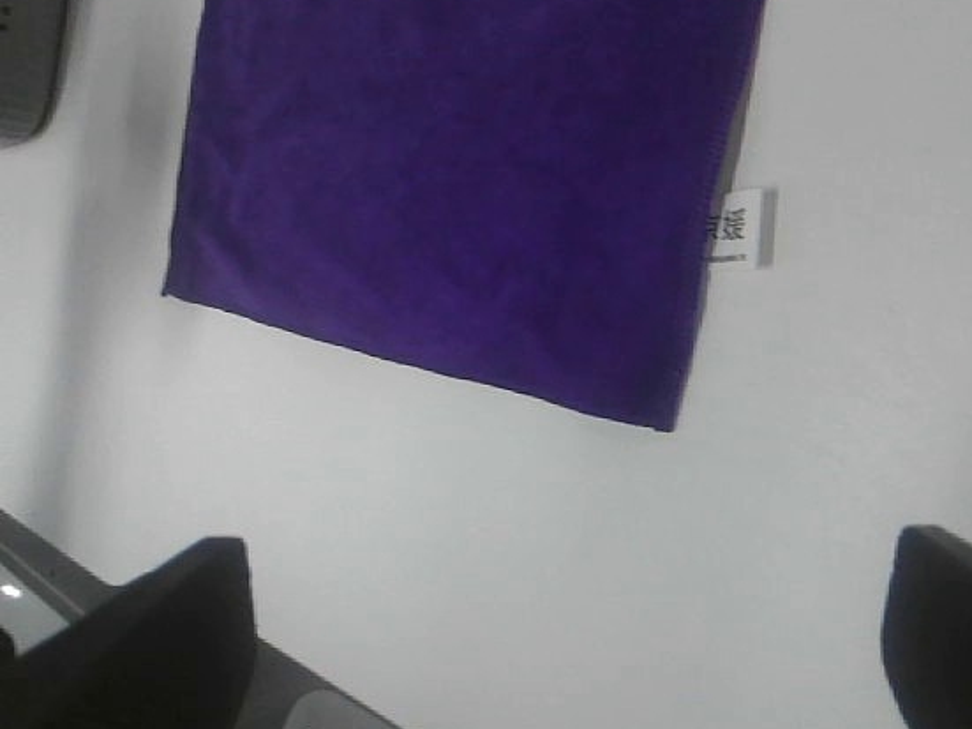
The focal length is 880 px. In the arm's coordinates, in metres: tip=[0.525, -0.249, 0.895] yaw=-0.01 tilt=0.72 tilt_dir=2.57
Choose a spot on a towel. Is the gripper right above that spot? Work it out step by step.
Towel: pixel (459, 170)
Where the gripper would land: (874, 482)
Gap right in the picture ≈ -0.155 m
Gap up in the picture ≈ 0.104 m
Picture right, in the arm's axes = (cos(yaw), sin(yaw)) = (cos(-0.01), sin(-0.01)) = (1.000, -0.010)
Picture up, in the arm's axes = (-sin(yaw), cos(yaw)) = (0.010, 1.000)
Move = gap right × picture right + gap up × picture up = -0.155 × (1.000, -0.010) + 0.104 × (0.010, 1.000) = (-0.154, 0.106) m
New position = tip + move = (0.525, -0.249) + (-0.154, 0.106) = (0.371, -0.143) m
Distance to move = √((-0.154)² + 0.106²) = 0.187 m
Lined up (within 0.02 m)? 0.187 ≥ 0.02, so no
